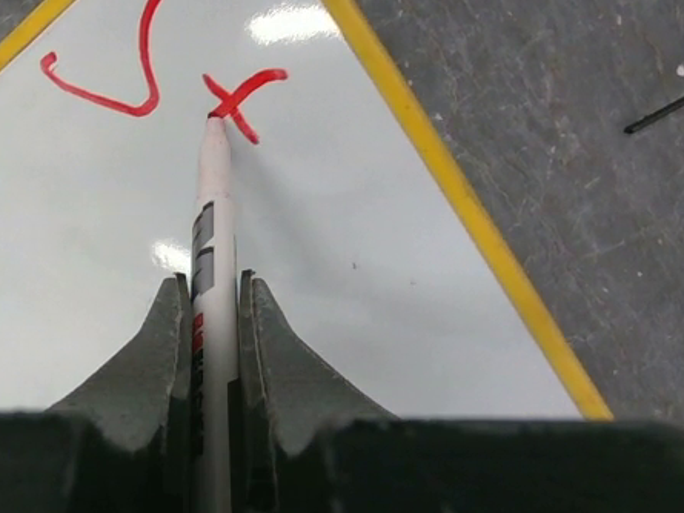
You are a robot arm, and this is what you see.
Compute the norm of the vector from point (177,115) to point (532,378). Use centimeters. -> 11.5
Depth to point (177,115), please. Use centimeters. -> 17.2
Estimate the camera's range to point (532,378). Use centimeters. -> 18.3
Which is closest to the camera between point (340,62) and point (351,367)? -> point (340,62)
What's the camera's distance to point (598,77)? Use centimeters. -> 44.0
